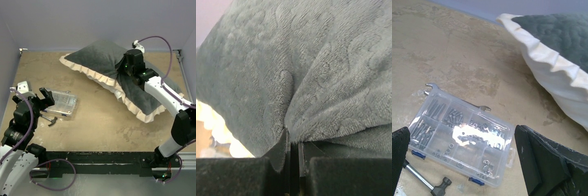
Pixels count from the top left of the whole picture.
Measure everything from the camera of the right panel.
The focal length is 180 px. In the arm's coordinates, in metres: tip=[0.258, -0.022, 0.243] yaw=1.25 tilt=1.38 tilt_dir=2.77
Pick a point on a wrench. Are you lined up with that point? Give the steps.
Wrench: at (433, 87)
Going straight down, the gripper lands at: (440, 170)
Error right in the image ≈ -0.033 m
Error up in the image ≈ 0.185 m
Image right, in the arm's axes = (cos(yaw), sin(yaw)) = (cos(1.25), sin(1.25)) = (0.315, 0.949)
Image up, in the arm's axes = (-sin(yaw), cos(yaw)) = (-0.949, 0.315)
Move = error right · image right + error up · image up = -0.033 · (0.315, 0.949) + 0.185 · (-0.949, 0.315) = (-0.186, 0.027) m
New position = tip + move = (0.258, -0.022) + (-0.186, 0.027) = (0.072, 0.005) m
Distance to move = √((-0.186)² + 0.027²) = 0.188 m
Lined up (within 0.02 m)? 0.188 ≥ 0.02, so no
